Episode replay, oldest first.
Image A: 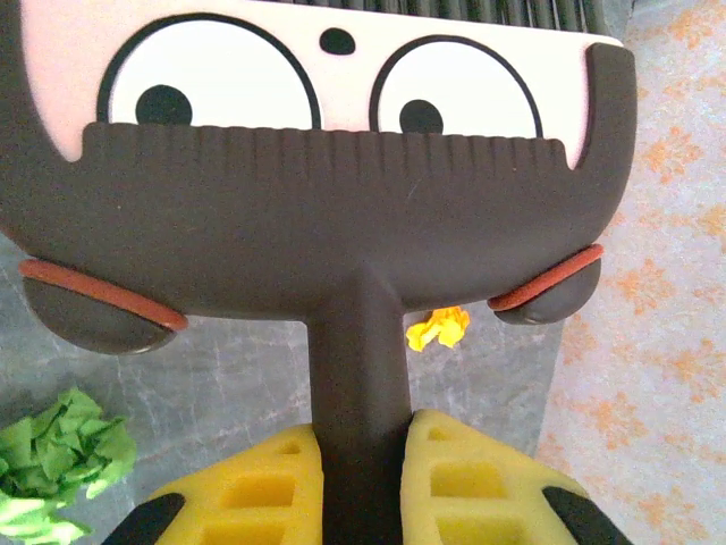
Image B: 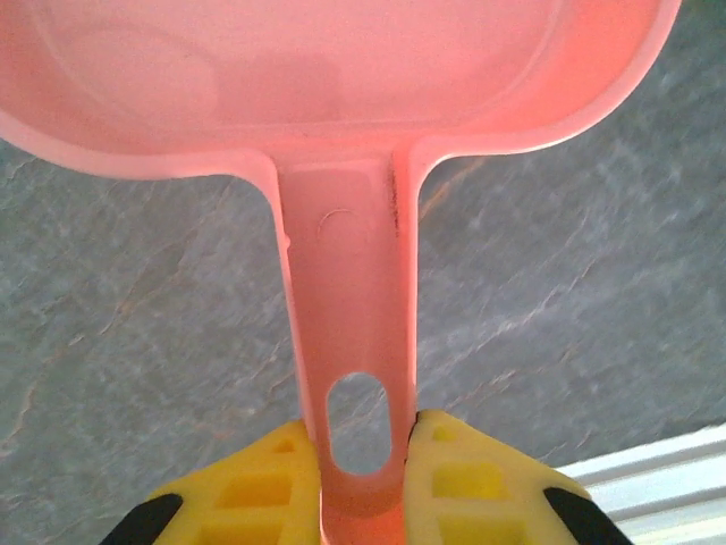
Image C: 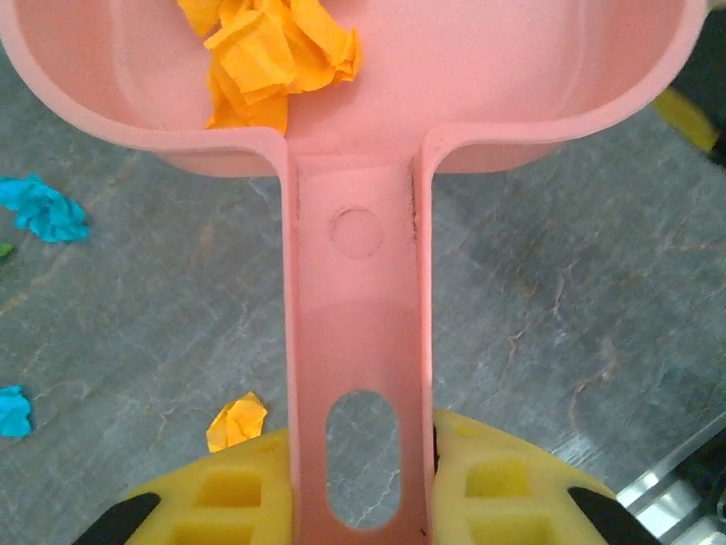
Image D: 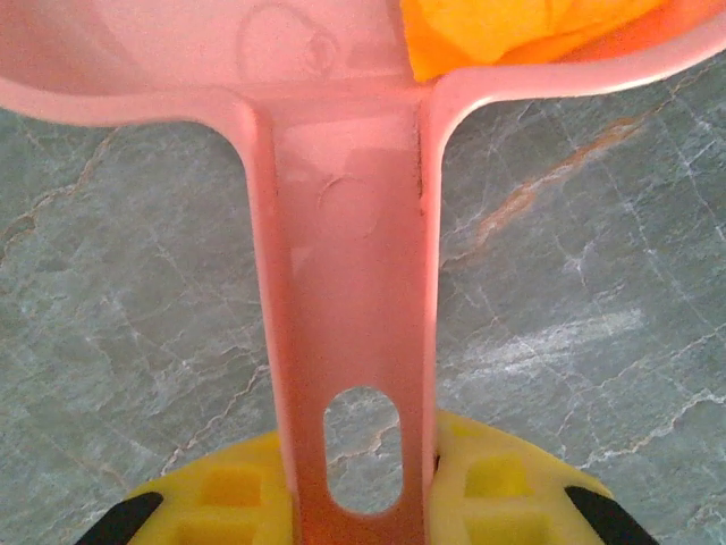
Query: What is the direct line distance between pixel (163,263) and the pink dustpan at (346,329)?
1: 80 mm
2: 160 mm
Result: 1
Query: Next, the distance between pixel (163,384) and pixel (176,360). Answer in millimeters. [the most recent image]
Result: 9 mm
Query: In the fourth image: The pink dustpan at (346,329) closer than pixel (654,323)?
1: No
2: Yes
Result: 2
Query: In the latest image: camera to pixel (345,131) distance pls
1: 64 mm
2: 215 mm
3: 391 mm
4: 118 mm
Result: 1
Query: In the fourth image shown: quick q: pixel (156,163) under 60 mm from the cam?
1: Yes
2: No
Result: 2
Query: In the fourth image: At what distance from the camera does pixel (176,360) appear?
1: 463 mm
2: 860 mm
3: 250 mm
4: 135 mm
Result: 4
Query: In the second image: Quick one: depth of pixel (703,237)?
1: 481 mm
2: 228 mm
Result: 2
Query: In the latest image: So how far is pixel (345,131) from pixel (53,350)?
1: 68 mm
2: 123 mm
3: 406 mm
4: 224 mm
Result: 2
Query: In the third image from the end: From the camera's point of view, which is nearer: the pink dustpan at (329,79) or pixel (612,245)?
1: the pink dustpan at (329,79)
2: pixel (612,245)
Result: 1
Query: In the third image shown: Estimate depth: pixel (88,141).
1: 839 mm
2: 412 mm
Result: 2
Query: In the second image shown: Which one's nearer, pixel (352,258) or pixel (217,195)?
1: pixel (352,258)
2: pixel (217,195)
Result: 1
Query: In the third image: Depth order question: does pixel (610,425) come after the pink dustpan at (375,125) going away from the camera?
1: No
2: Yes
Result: 2
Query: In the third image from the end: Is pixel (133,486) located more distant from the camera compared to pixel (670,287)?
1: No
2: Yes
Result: 2
